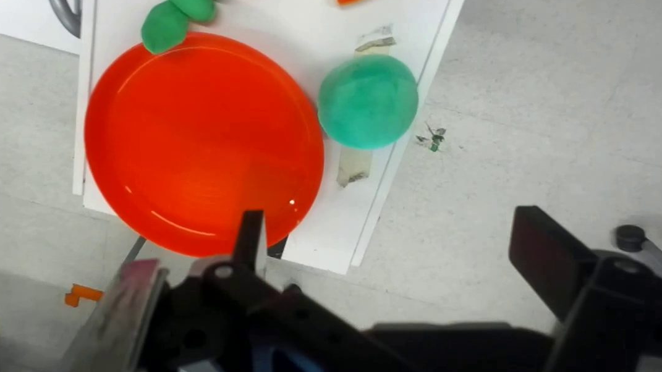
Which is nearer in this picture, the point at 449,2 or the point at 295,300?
the point at 295,300

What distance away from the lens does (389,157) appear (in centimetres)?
35.6

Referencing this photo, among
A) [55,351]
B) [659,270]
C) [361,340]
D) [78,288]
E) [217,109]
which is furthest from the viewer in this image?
[55,351]

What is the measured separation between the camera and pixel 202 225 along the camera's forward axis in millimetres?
385

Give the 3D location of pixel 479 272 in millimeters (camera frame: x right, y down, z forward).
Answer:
(455, 266, 1423)

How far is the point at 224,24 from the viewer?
322 millimetres

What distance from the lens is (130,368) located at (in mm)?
81

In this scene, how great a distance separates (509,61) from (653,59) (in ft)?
1.085

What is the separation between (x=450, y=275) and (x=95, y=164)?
1256 millimetres

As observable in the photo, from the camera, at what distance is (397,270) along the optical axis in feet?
4.743

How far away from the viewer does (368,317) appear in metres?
1.528

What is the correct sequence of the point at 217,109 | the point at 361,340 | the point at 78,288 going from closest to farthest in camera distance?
1. the point at 361,340
2. the point at 217,109
3. the point at 78,288

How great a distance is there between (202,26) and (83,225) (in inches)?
51.86

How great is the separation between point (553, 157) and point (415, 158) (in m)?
0.358

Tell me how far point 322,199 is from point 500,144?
38.73 inches

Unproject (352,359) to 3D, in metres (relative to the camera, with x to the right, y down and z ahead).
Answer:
(0.004, 0.030, 0.078)

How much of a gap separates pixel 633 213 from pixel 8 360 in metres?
2.205

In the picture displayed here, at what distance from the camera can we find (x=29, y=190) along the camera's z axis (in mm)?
1361

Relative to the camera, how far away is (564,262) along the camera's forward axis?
134 millimetres

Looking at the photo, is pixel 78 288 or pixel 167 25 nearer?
pixel 167 25

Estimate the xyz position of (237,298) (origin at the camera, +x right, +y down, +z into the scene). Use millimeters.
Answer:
(-22, 26, 103)

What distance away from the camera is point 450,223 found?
53.41 inches

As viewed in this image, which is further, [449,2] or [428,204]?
[428,204]
